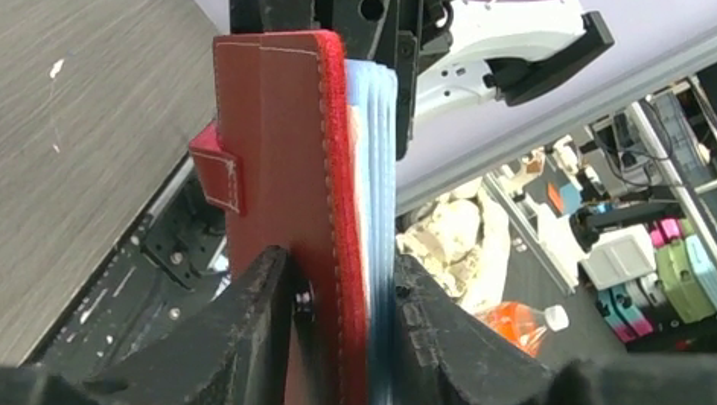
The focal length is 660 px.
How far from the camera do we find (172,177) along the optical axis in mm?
696

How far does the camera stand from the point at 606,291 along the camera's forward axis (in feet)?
15.582

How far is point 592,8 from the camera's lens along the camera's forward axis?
2.610 feet

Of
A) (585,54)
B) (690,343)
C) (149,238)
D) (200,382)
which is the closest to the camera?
(200,382)

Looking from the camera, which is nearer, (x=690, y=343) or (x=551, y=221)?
(x=551, y=221)

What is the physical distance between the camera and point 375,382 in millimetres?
122

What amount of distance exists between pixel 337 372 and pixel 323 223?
0.090 feet

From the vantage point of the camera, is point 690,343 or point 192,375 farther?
point 690,343

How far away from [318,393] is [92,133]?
0.566 metres

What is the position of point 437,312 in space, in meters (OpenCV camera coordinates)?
(0.012, 0.016, 0.100)

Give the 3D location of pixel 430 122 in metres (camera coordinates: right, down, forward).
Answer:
(0.101, -0.115, 0.938)

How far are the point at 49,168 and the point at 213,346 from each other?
55.2 cm

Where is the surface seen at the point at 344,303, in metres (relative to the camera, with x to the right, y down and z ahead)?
(-0.003, 0.018, 0.118)

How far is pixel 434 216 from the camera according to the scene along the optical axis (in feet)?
3.313

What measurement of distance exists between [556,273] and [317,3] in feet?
4.806

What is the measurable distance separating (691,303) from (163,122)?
471.0 centimetres

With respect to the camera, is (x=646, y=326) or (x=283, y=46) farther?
(x=646, y=326)

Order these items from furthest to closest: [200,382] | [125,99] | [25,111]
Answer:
[125,99] → [25,111] → [200,382]

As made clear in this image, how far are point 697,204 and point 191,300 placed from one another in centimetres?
79.8

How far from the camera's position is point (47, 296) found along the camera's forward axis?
1.722ft

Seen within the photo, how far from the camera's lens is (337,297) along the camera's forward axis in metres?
0.119

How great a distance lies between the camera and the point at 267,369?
0.104 metres

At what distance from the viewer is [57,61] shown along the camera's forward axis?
24.74 inches
